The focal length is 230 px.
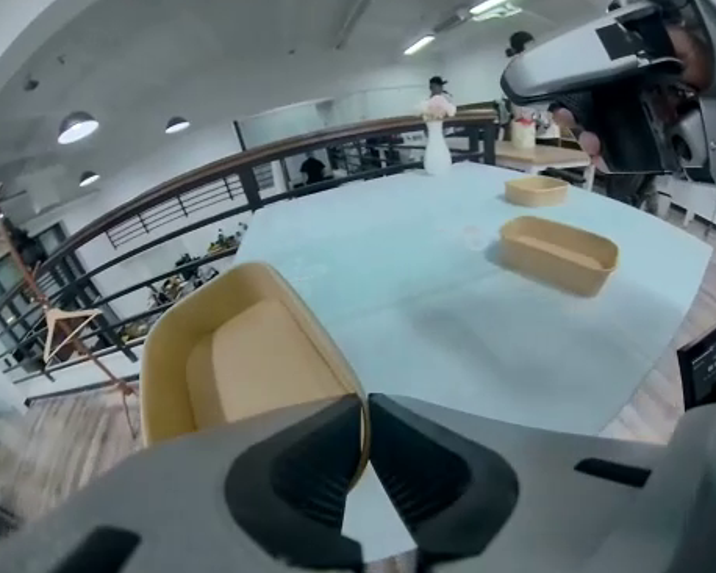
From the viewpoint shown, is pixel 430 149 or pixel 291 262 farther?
pixel 430 149

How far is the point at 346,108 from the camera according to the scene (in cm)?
538.6

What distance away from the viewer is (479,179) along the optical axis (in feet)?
2.307

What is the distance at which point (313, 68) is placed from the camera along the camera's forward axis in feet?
14.465

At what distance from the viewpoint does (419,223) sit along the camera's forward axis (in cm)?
47.6

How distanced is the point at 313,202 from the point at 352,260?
1.594 ft

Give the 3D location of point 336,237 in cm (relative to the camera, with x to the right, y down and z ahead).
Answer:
(-4.5, -10.5, 49.3)

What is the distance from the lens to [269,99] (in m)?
4.751

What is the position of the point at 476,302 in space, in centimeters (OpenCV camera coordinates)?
(13.9, 2.0, 26.1)

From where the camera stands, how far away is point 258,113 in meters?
4.936

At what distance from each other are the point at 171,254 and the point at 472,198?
264.97 inches

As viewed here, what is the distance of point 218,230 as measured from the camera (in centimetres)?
543.6

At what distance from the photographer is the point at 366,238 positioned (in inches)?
18.02

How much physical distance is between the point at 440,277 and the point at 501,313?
0.320 feet

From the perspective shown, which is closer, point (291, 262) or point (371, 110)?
point (291, 262)

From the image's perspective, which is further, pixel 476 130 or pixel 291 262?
pixel 476 130

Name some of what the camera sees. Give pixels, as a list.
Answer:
- railing (160, 234)

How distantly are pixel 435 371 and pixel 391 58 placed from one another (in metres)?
7.270
